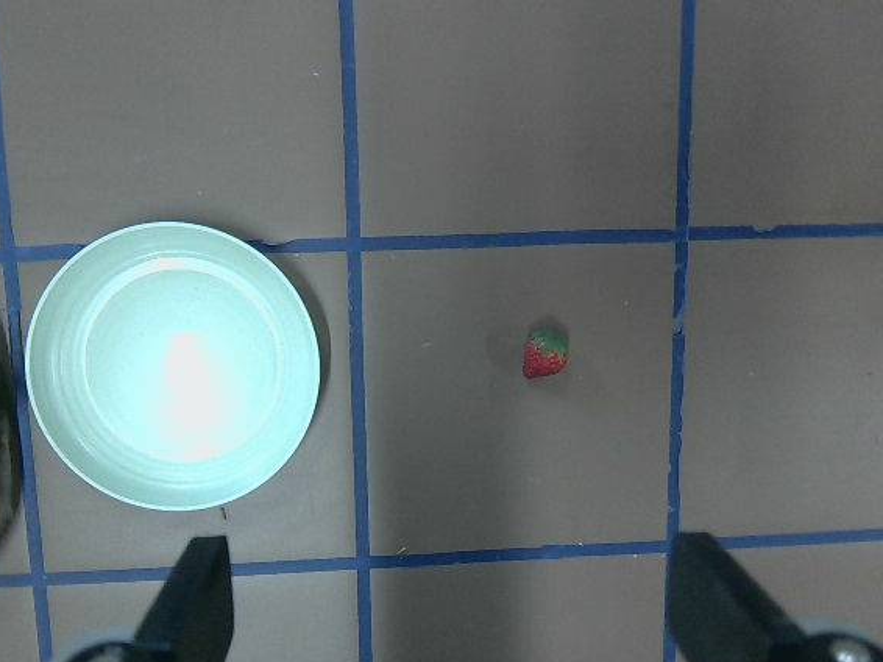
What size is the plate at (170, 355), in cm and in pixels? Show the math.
Real span ~ 19.6 cm
Opposite edges: (68, 262), (276, 471)
Span in pixels = sqrt((276 - 68)**2 + (471 - 262)**2) = 295 px
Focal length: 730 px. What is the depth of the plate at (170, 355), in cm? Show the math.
Depth = focal length * real span / span in pixels = 730 * 19.6 / 295 = 48.5 cm
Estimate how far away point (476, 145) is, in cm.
51.2
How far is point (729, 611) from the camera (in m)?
0.12
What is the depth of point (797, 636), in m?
0.11
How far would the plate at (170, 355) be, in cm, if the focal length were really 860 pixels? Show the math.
Depth = focal length * real span / span in pixels = 860 * 19.6 / 295 = 57.1 cm
